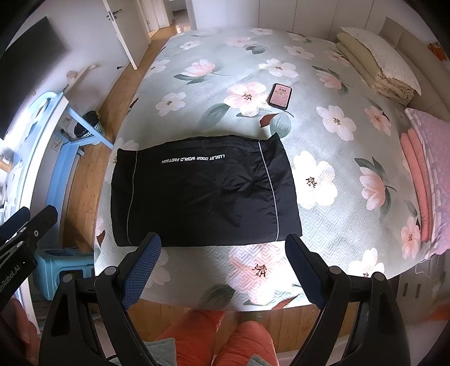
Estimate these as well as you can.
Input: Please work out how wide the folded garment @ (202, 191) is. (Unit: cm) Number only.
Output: 29.8
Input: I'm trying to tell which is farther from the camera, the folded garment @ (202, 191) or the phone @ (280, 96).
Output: phone
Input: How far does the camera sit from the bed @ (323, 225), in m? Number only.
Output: 0.468
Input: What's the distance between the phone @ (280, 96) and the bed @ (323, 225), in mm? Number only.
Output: 530
